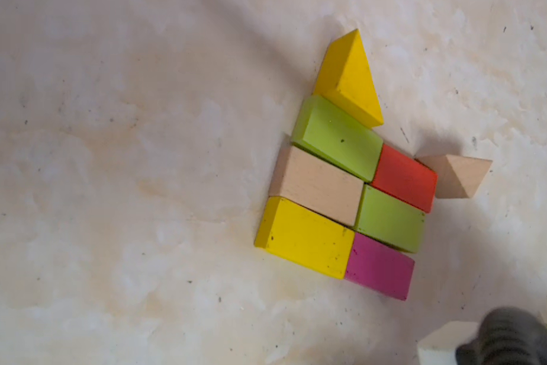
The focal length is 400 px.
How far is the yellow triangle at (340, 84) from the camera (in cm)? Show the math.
Physical span ≈ 3.7 cm
Opposite edges: (312, 92), (372, 76)
Span in the image = √((372 - 312)² + (92 - 76)²) = 62 px
Distance = focal length × physical span / span in the image = 400 × 3.7 / 62 = 23.9 cm
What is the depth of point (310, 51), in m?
0.260
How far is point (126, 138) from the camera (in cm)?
20.2
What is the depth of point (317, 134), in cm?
24.3
